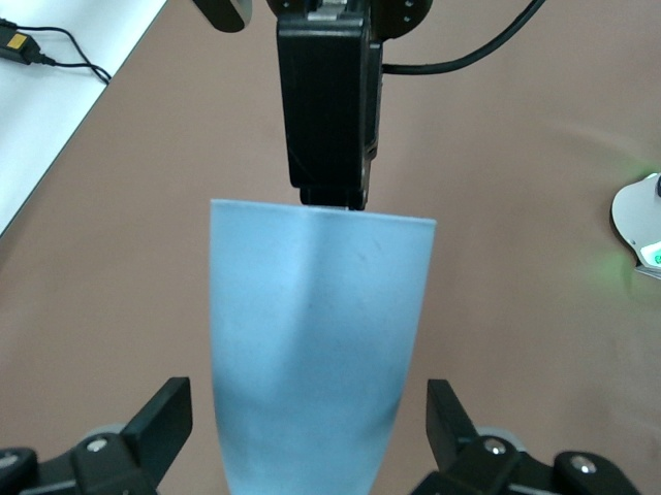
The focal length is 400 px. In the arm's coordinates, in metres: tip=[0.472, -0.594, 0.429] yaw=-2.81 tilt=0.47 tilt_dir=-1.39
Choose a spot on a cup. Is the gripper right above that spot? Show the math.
Cup: pixel (315, 330)
Going straight down, the gripper lands at: (308, 403)
Error right in the picture ≈ 0.002 m
Error up in the picture ≈ 0.024 m
Picture right, in the arm's axes = (cos(yaw), sin(yaw)) = (cos(-2.81), sin(-2.81)) = (-0.946, -0.326)
Picture up, in the arm's axes = (-sin(yaw), cos(yaw)) = (0.326, -0.946)
Move = error right * picture right + error up * picture up = 0.002 * (-0.946, -0.326) + 0.024 * (0.326, -0.946) = (0.006, -0.023) m
New position = tip + move = (0.472, -0.594) + (0.006, -0.023) = (0.478, -0.617) m
Distance to move = sqrt(0.006^2 + (-0.023)^2) = 0.024 m
Lined up (within 0.02 m)? 0.024 >= 0.02, so no
